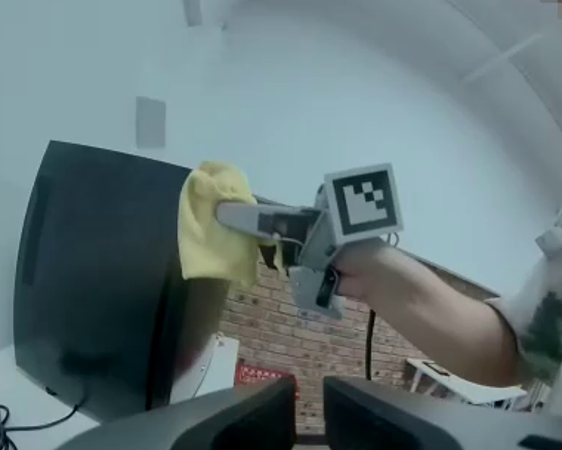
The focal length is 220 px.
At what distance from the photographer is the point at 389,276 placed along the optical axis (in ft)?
0.620

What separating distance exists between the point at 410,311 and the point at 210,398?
0.626 ft

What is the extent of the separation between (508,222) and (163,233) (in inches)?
91.39

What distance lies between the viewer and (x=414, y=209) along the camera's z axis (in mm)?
1221

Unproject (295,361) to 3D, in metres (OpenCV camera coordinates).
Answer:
(0.067, 0.807, 1.161)

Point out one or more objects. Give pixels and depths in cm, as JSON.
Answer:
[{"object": "cloth", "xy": [215, 228], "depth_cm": 23.9}]

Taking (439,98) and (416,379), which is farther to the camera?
(439,98)

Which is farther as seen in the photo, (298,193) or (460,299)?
(298,193)

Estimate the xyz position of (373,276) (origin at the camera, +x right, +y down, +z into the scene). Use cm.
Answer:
(8.7, 4.7, 19.4)

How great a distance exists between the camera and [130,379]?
0.279 meters

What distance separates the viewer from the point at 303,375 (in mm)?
1153

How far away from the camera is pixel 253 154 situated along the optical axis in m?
1.121

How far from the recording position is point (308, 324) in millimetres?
1206

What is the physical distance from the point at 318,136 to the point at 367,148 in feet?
0.955

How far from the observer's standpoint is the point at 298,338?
118.7 centimetres

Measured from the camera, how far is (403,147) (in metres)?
1.244

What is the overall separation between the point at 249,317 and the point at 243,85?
1.273 meters

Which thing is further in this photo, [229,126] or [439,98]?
[439,98]
